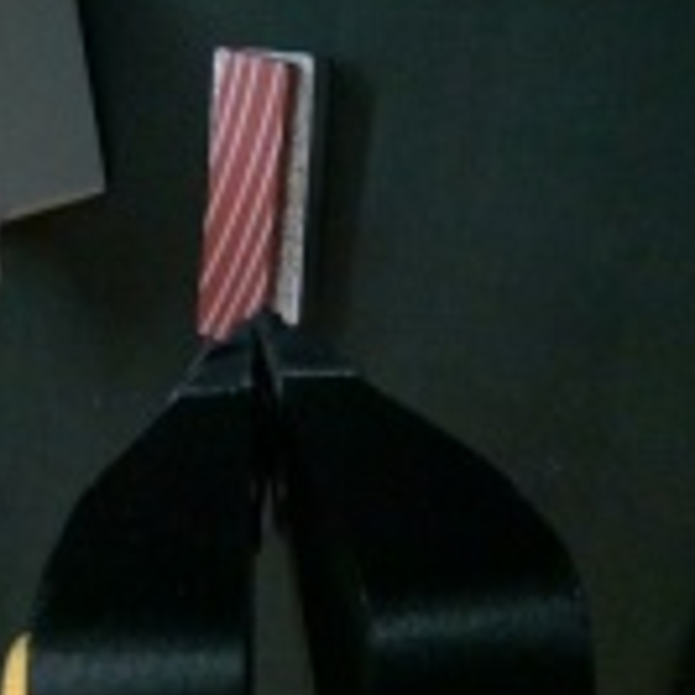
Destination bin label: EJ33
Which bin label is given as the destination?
EJ33

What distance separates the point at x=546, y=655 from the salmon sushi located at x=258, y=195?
About 21.3 centimeters.

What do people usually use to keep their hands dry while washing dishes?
Rubber gloves

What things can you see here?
A piece that looks like salmon sushi, black gripper jaws, part of a grey object and a bit of something yellow.

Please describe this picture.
Black gripper jaws point at a small piece that looks like salmon sushi on a dark surface, with part of a grey object at the upper left.

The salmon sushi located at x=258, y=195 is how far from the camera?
About 27.6 centimeters.

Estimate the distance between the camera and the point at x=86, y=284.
About 33.6 centimeters.

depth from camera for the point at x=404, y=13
About 28.2 centimeters.

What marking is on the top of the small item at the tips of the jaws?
It has pale slanted stripes on a reddish-pink background.

